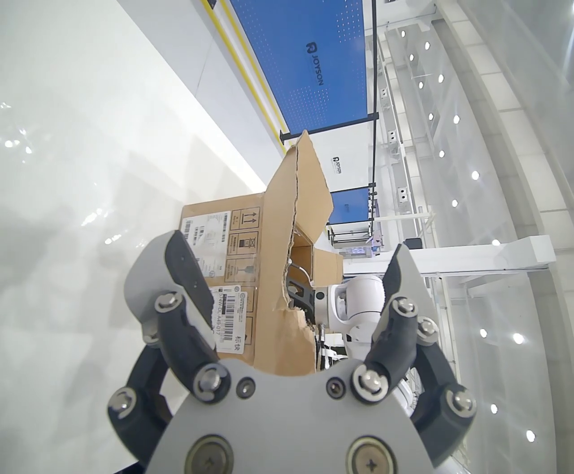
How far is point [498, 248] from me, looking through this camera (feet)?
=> 18.5 ft
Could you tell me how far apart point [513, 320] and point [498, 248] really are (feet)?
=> 6.8 ft
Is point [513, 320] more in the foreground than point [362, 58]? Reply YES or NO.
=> NO
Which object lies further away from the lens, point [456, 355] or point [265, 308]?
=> point [456, 355]
